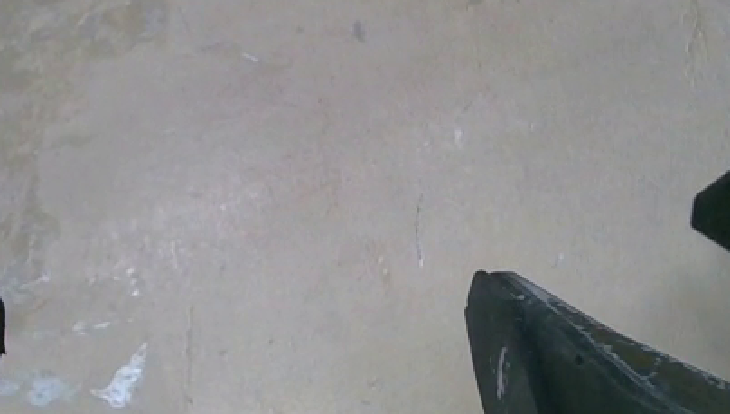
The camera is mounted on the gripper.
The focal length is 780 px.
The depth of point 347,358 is thirty-three centimetres.
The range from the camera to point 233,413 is thirty-three centimetres.
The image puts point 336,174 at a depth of thirty-five centimetres.
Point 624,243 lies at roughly thirty-three centimetres from the camera.
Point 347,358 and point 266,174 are nine centimetres apart.
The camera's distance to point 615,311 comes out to thirty-two centimetres.
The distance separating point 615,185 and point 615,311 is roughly five centimetres.
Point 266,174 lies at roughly thirty-five centimetres from the camera.
